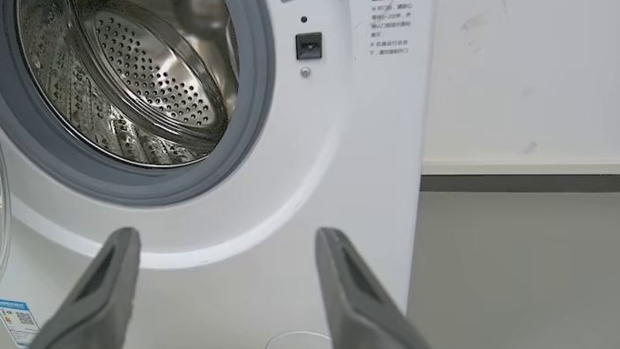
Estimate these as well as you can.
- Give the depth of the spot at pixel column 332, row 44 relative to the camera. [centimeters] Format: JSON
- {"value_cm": 41.1}
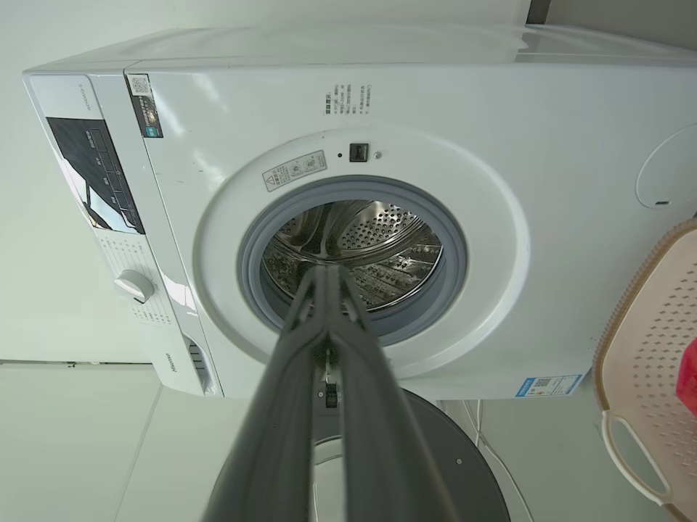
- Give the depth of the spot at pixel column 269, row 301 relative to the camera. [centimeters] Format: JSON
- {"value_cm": 58.6}
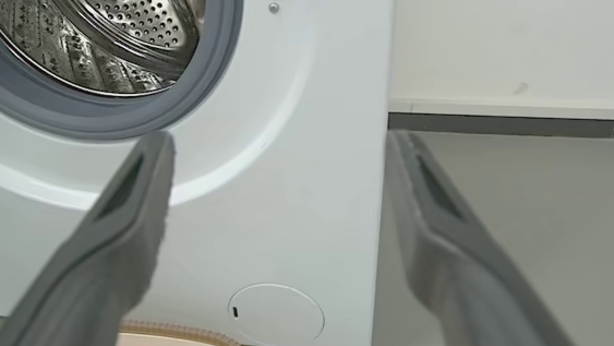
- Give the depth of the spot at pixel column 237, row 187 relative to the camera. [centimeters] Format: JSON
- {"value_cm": 55.5}
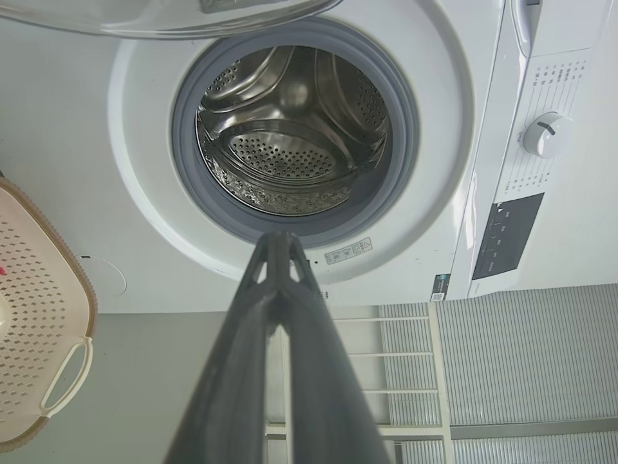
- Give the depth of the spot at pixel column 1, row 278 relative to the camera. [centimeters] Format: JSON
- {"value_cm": 44.0}
